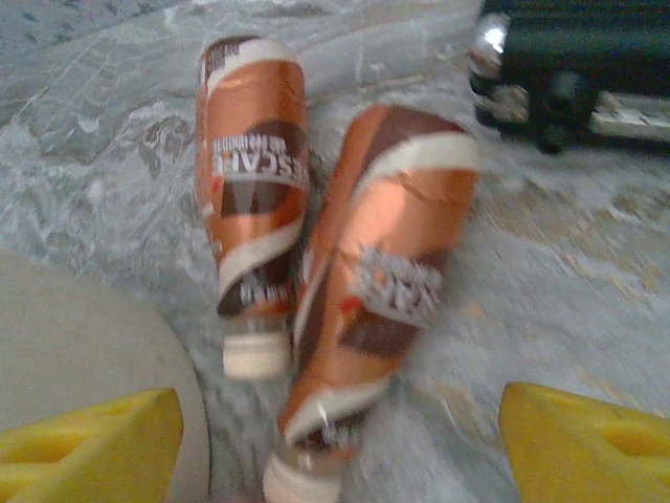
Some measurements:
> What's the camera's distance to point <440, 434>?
Roughly 173 mm.
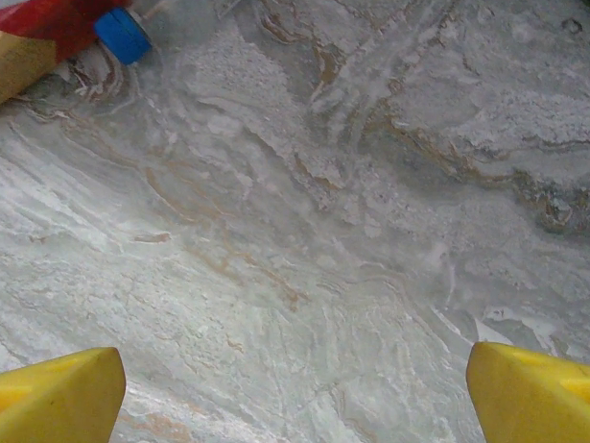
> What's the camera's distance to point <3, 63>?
Roughly 231 mm.
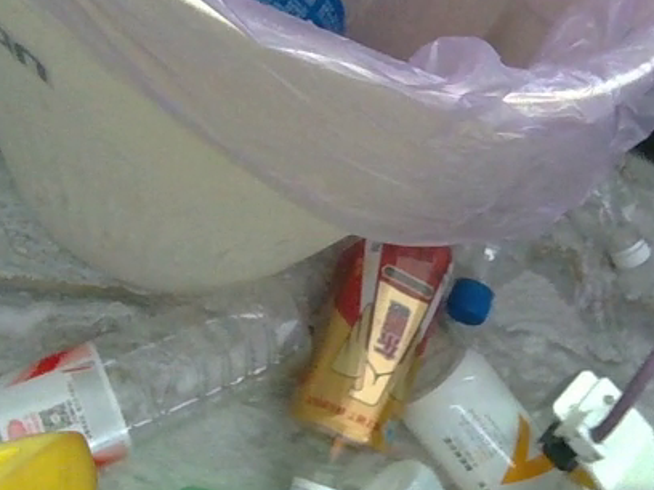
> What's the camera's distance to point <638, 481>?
Roughly 331 mm.
